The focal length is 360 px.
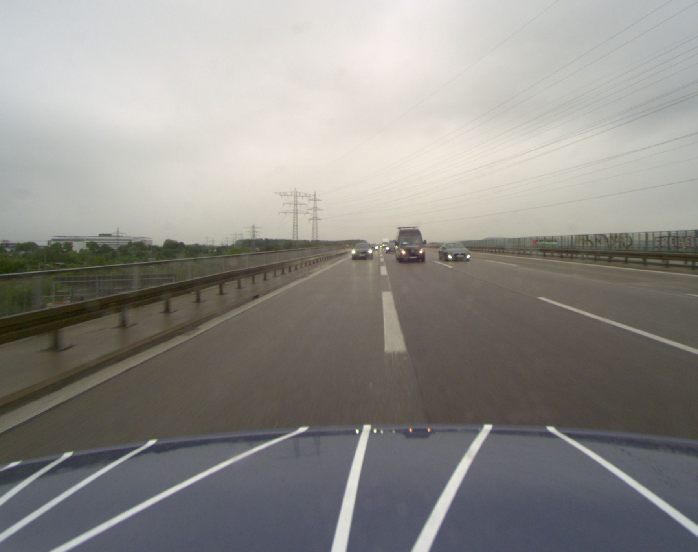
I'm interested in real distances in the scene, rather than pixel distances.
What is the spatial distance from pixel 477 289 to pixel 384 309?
4.29 meters

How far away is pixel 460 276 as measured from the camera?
614 inches

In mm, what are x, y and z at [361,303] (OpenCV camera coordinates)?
(367, 730, 9923)

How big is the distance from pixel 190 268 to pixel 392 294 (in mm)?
6046

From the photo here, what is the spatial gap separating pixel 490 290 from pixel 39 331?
10394mm

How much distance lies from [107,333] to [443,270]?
14986mm

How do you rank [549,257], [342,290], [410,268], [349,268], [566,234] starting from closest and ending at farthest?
[342,290]
[410,268]
[349,268]
[549,257]
[566,234]

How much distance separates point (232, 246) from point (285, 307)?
75.8m

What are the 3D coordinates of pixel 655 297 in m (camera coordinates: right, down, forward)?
(7.94, 0.56, 8.89)

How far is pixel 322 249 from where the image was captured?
33.7m

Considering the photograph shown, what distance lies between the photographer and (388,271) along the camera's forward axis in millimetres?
18873

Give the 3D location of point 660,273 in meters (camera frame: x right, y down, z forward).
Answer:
(12.83, -0.09, 14.05)

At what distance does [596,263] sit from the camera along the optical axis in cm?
1910

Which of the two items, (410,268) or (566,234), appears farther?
(566,234)

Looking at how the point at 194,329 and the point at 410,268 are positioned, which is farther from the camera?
the point at 410,268

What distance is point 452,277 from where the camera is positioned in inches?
587

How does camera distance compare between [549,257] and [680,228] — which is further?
[680,228]

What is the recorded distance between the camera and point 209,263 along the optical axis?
1182 cm

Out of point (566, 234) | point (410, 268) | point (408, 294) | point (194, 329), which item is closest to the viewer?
point (194, 329)

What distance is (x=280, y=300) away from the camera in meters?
11.0

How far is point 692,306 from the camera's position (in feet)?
25.2

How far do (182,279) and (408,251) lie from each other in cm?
1989

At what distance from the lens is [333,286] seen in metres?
13.8
